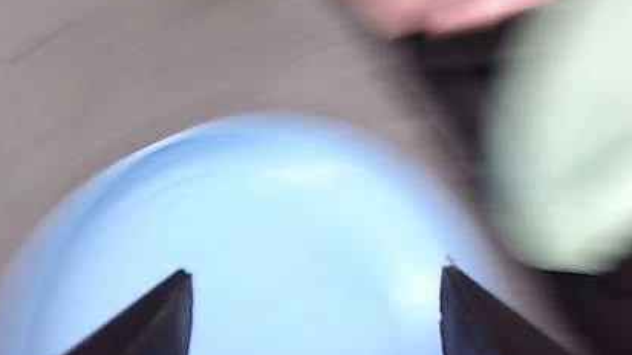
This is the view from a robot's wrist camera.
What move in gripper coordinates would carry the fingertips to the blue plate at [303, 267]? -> 0.6 cm to the left / 9.5 cm down / 15.5 cm forward
